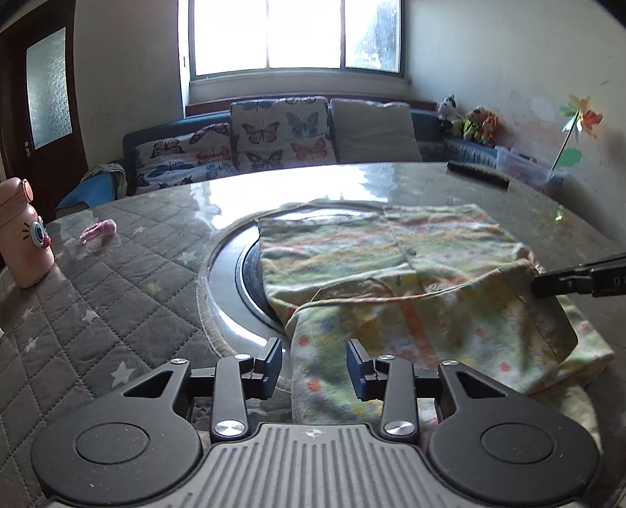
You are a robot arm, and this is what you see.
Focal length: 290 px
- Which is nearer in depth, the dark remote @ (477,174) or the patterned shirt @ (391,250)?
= patterned shirt
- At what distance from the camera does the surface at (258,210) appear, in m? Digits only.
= 0.414
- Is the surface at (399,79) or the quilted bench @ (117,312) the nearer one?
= quilted bench @ (117,312)
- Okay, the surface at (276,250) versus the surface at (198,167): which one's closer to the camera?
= surface at (276,250)
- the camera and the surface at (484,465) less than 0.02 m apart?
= no
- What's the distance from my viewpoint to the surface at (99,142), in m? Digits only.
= 1.428
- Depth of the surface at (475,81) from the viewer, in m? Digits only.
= 1.637
